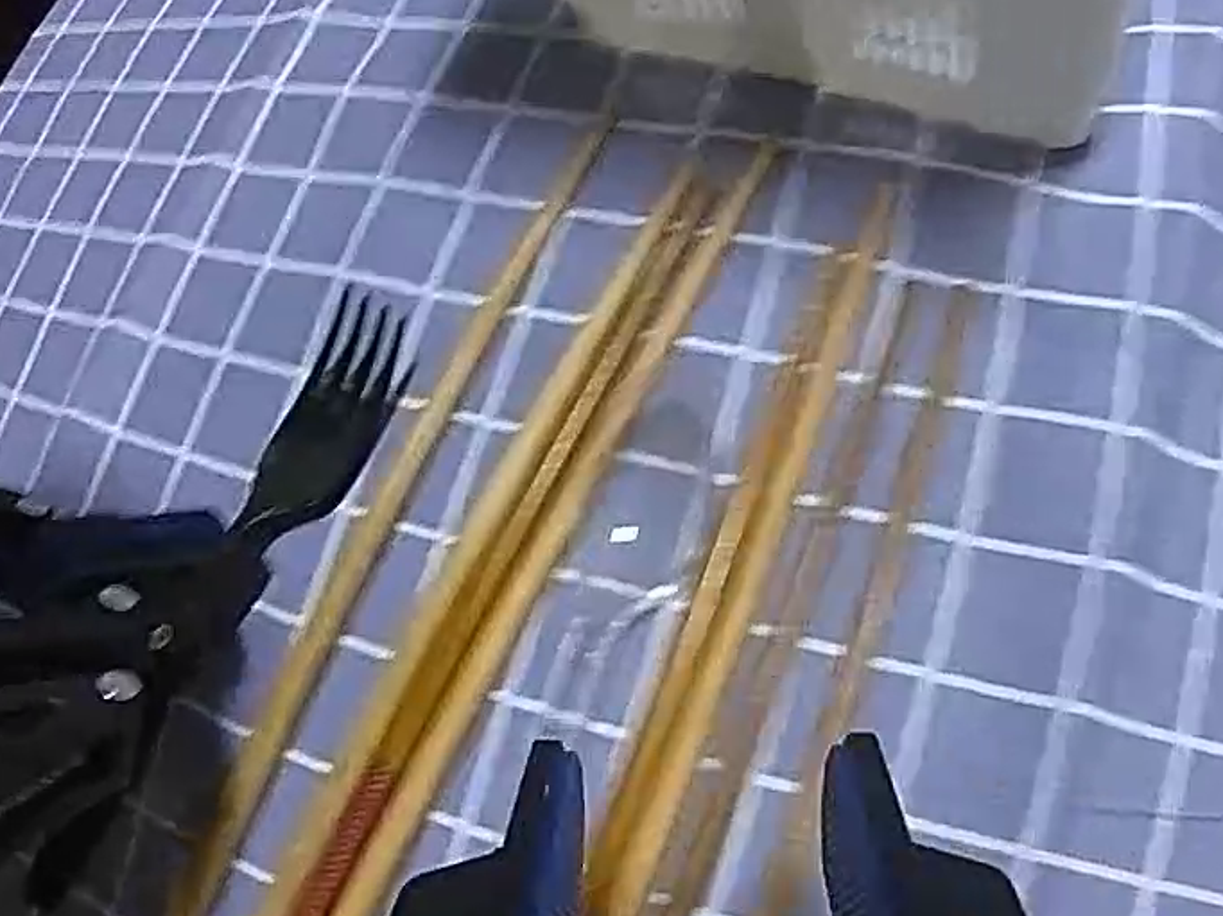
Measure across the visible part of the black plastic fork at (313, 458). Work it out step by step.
Physical span ≈ 6.2 cm
Edge pixels: (270, 543), (390, 311)
Span in pixels = √((390 - 270)² + (543 - 311)²) = 261 px
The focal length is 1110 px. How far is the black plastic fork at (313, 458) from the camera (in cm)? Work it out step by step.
Depth = focal length · physical span / span in pixels = 1110 · 6.2 / 261 = 26.4 cm
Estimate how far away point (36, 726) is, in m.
0.14
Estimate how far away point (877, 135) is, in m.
0.24
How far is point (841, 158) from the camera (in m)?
0.24
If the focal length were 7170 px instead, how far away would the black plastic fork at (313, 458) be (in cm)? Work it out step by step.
Depth = focal length · physical span / span in pixels = 7170 · 6.2 / 261 = 170.3 cm
